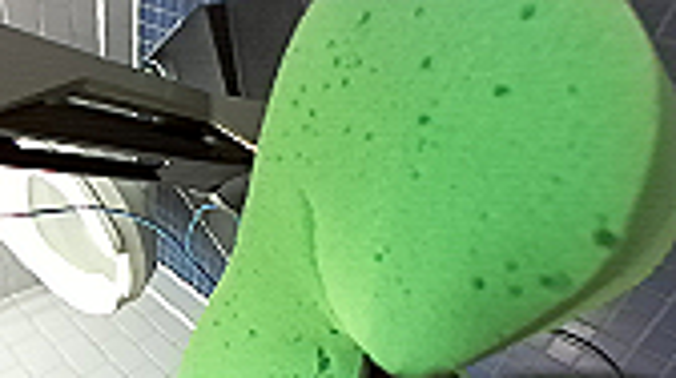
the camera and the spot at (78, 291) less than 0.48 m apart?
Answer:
no
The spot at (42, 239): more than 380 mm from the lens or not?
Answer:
yes
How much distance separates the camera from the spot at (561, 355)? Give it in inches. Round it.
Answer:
Estimated at 28 in.
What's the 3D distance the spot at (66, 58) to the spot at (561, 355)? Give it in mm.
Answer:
That's roughly 933 mm.
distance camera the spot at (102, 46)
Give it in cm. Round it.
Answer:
110 cm or so.
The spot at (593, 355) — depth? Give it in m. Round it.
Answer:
The depth is 0.69 m.
